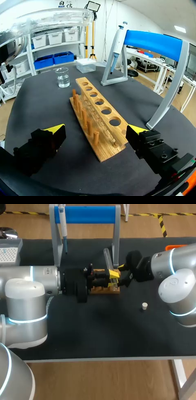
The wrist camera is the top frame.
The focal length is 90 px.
1. Say the depth of point (106, 160).
Roughly 6.3 inches
2. point (104, 34) vs point (60, 156), which is further away
Point (104, 34)
3. What's the distance to point (93, 67) from the camera position?
Roughly 21.6 inches
4. What is the distance between point (60, 156) and point (106, 160), measured point to point?
Roughly 4.4 inches
